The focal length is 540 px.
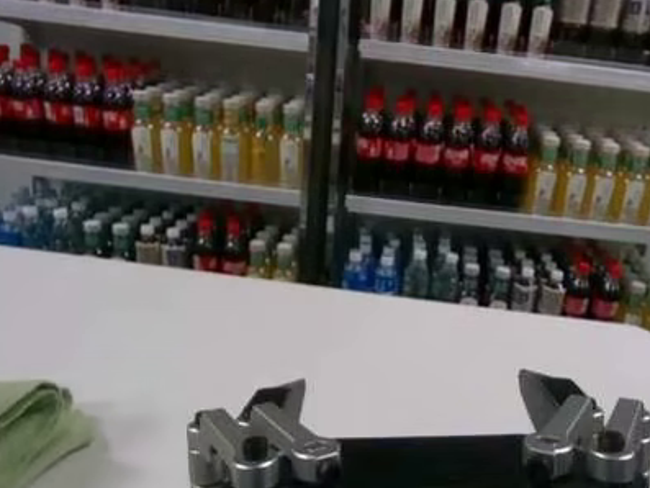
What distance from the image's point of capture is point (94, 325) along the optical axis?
539 millimetres

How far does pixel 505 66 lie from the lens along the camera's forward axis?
120.6 cm

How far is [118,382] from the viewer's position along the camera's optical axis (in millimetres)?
455

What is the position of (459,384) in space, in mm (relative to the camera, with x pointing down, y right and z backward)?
(125, 120, -469)

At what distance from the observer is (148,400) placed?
43.5 centimetres

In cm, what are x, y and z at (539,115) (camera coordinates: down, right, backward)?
(-37.0, 61.5, -150.4)

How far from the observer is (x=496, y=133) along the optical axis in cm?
125.5

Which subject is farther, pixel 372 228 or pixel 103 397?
pixel 372 228

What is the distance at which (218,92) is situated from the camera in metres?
1.468

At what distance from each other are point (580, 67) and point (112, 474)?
1204 mm

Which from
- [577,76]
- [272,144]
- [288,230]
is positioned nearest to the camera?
[577,76]

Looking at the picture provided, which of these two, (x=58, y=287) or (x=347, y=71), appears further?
(x=347, y=71)

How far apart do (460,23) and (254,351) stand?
102.3cm

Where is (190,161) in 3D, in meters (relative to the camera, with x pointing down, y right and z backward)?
(-0.201, -0.322, -1.402)

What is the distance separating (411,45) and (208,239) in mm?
688

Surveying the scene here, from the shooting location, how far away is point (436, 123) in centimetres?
127.7

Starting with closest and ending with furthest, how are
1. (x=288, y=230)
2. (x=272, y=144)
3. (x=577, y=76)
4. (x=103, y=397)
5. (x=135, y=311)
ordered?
(x=103, y=397) → (x=135, y=311) → (x=577, y=76) → (x=272, y=144) → (x=288, y=230)

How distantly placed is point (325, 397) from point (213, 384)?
0.092 metres

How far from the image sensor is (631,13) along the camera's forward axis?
1148 mm

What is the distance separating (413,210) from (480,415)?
0.897 meters

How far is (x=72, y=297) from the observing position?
1.936 feet

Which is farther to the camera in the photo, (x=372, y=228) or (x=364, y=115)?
(x=372, y=228)

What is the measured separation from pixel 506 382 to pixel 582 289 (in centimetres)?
94.1
